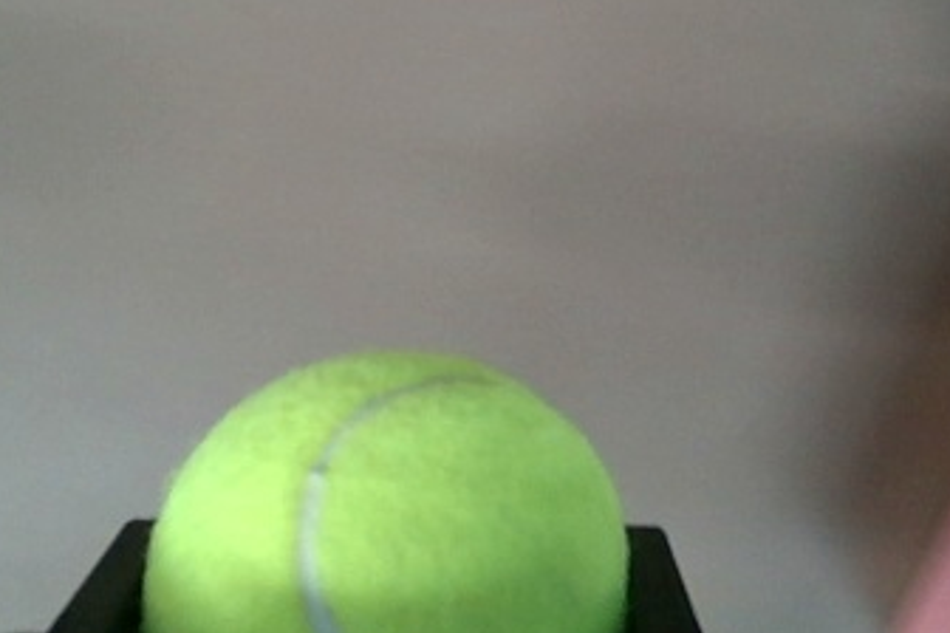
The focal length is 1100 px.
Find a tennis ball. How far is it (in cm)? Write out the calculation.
Pixel: (388, 560)
Endpoints: (145, 601), (623, 601)
Apparent span = 623 - 145 = 478 px
Actual span: about 5.8 cm
Distance from the camera = focal length * actual span / apparent span = 1100 * 5.8 / 478 = 13.3 cm
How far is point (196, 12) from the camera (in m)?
0.332
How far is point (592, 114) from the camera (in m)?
0.341
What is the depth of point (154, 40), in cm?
33.7
